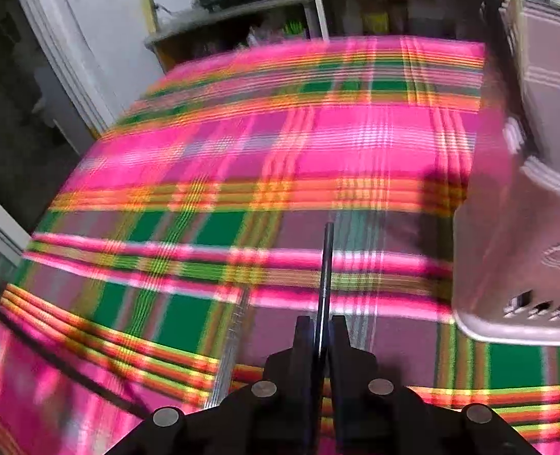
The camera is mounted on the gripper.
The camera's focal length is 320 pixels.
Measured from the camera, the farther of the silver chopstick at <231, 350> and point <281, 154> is point <281, 154>.
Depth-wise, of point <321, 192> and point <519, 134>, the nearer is point <519, 134>.
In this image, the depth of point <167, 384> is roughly 6.6 in.
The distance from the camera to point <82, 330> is 8.3 in.
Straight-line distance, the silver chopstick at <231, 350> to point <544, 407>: 7.0 in.
